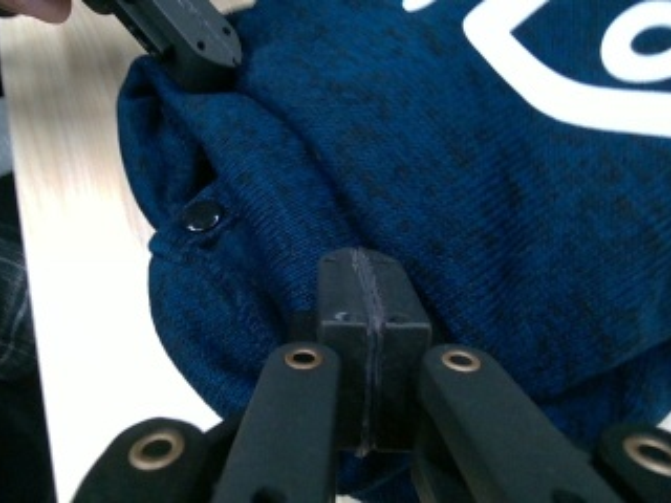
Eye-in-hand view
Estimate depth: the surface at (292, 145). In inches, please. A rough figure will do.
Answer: The distance between the lens and the surface at (292, 145) is 5 inches.
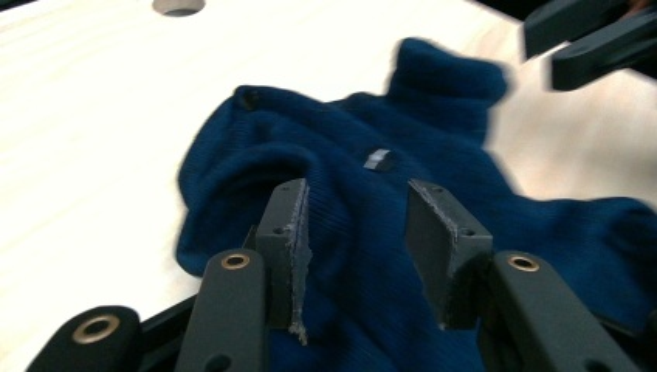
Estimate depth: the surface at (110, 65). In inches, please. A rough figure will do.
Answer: The distance between the lens and the surface at (110, 65) is 11 inches.
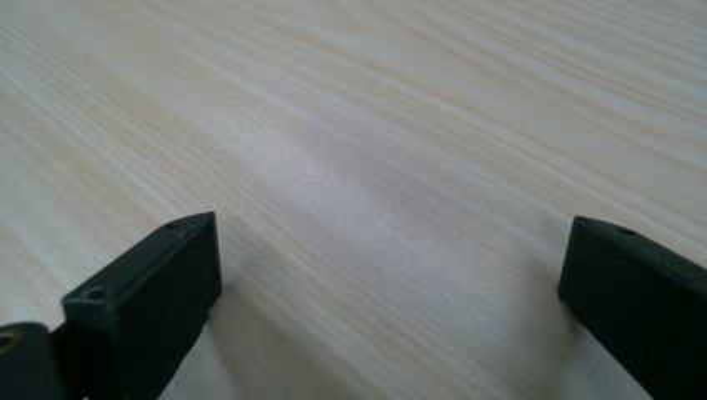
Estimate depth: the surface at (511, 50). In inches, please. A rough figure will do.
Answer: The distance between the lens and the surface at (511, 50) is 6 inches.
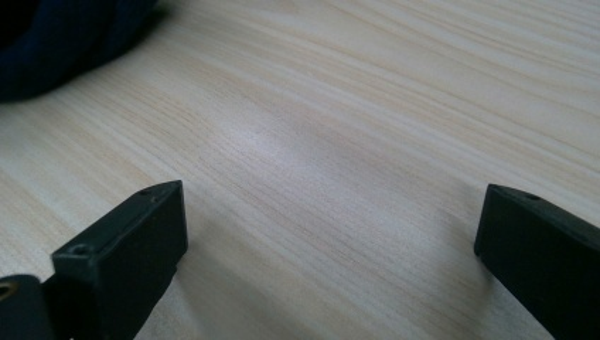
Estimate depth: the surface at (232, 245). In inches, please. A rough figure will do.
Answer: The distance between the lens and the surface at (232, 245) is 4 inches.
